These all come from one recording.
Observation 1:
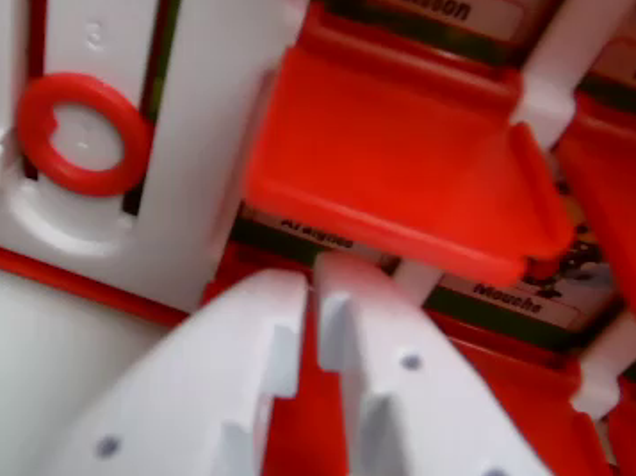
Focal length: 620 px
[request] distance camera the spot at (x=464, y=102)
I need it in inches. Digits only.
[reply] 2.8
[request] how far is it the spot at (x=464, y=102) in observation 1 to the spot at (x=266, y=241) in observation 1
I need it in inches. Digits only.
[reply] 1.6
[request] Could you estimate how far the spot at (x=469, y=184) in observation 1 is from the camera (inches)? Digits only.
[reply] 2.2
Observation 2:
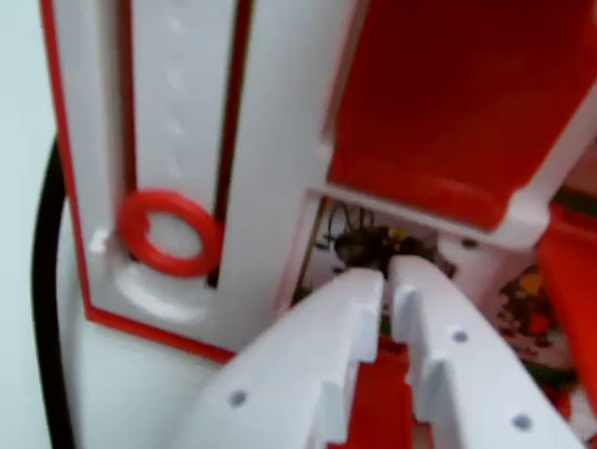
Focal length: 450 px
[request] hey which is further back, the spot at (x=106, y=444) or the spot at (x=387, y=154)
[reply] spot at (x=106, y=444)
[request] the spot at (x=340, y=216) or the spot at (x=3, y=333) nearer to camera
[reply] spot at (x=340, y=216)
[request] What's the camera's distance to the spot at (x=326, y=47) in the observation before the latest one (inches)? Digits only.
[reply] 2.7
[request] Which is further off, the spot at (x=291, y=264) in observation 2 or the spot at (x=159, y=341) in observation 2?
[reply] spot at (x=159, y=341) in observation 2
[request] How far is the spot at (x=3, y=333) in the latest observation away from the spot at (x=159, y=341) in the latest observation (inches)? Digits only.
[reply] 1.5
